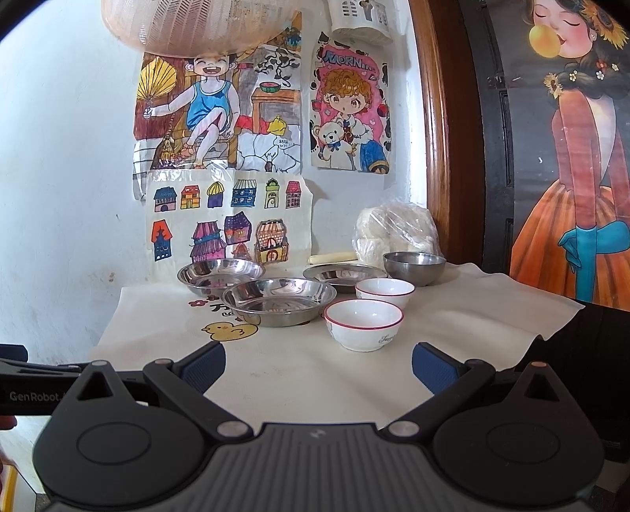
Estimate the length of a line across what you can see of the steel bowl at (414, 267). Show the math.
Actual size ≈ 11.3 cm
Edges: (383, 262), (442, 274)
Size in the image = √((442 − 383)² + (274 − 262)²) = 60 px
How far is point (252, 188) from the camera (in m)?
0.601
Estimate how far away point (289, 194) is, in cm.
64.6
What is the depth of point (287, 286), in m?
0.466
